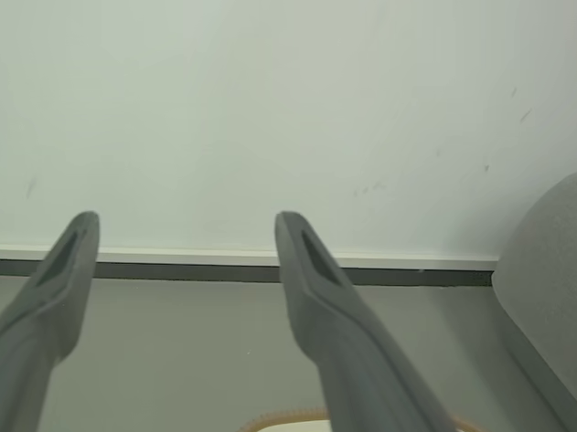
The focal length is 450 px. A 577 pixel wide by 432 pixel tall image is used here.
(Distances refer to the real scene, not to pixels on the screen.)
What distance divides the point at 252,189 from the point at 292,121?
0.128 meters

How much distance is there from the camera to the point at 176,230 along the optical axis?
0.757 meters

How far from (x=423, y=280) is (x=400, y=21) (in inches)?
18.86

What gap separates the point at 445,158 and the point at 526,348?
0.304m

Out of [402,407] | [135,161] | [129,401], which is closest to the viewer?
[402,407]

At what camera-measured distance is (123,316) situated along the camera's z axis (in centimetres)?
72.6

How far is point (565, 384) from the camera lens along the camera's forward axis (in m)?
0.628

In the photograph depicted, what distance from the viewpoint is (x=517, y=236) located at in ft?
2.393

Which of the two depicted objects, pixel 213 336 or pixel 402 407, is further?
pixel 213 336

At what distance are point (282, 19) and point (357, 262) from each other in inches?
17.33

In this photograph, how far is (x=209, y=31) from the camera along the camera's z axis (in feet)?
1.982

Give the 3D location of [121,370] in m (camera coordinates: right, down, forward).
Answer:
(-0.249, 0.236, 0.637)

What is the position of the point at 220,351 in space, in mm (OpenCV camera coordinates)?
(-106, 216, 707)

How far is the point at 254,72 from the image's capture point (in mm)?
647

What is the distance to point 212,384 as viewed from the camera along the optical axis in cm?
65.2

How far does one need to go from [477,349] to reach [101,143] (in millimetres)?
696

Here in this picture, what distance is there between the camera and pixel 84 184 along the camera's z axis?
26.68 inches

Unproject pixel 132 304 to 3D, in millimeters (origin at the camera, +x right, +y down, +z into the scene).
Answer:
(-272, 158, 751)

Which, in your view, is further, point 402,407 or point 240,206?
point 240,206

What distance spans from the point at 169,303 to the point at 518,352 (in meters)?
0.548

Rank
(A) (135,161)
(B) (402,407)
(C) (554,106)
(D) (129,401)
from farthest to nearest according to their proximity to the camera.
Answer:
1. (C) (554,106)
2. (A) (135,161)
3. (D) (129,401)
4. (B) (402,407)

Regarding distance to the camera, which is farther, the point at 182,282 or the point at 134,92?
the point at 182,282

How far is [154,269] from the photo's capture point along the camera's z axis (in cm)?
79.5
